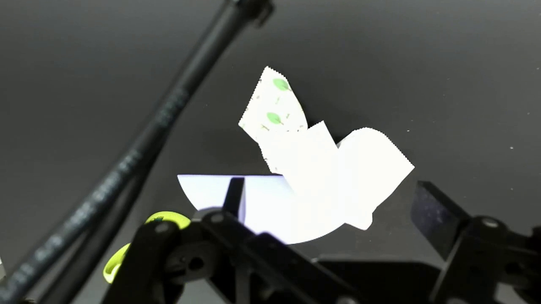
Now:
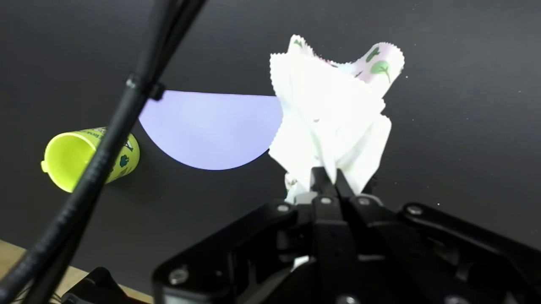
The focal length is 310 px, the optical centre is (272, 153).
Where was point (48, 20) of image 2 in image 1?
[60, 110]
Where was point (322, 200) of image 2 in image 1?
on the gripper
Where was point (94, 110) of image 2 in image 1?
[139, 198]
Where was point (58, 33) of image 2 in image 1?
[77, 124]
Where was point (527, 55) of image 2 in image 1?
out of view
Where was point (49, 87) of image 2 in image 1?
[81, 179]
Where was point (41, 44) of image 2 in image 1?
[59, 137]
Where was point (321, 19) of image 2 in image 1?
[412, 91]
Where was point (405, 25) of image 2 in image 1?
[519, 94]
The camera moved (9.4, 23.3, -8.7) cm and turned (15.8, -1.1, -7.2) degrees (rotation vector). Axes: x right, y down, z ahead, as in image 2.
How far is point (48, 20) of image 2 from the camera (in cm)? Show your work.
Match in image 1: (60, 110)
Lens distortion: small
Corrected for the turn = (60, 110) rotated by (-15.8, 1.1, 7.2) degrees = (73, 170)
Parallax in y = 170 - 20 = 150 px
Pixels from centre = 170 - 153 = 17 px
Depth = (focal length * move down - pixels from centre * move ahead) / parallax = (310 * 23.3 - 17 * (-8.7)) / 150 = (7223 - (-147.9)) / 150 = 7370.9 / 150 = 49.1 cm
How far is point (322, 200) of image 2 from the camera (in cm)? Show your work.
Match in image 1: it moves with the camera, so can't triangulate
Depth ~ 12.8 cm
